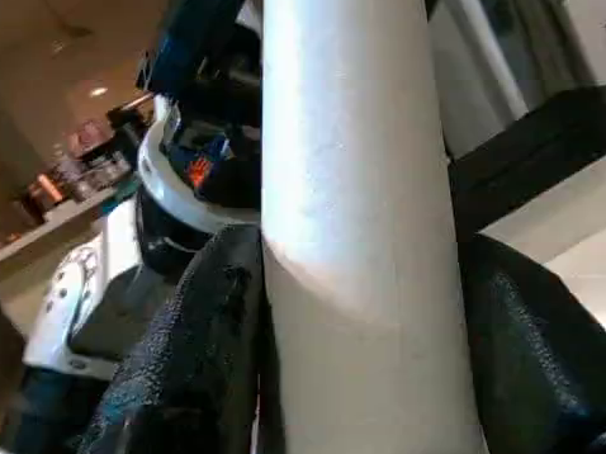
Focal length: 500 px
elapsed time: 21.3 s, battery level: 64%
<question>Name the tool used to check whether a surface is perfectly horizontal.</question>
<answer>A spirit level</answer>
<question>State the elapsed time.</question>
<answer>The elapsed time is 21.3 s.</answer>
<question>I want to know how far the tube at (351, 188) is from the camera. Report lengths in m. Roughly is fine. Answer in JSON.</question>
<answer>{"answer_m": 0.09}</answer>
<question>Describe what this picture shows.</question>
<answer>A smooth white cylinder stands up close between two black gripper fingers, with white and black robotic equipment and a blurry cluttered counter in the background.</answer>
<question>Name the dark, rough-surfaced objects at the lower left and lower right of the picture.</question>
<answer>Gripper fingers</answer>
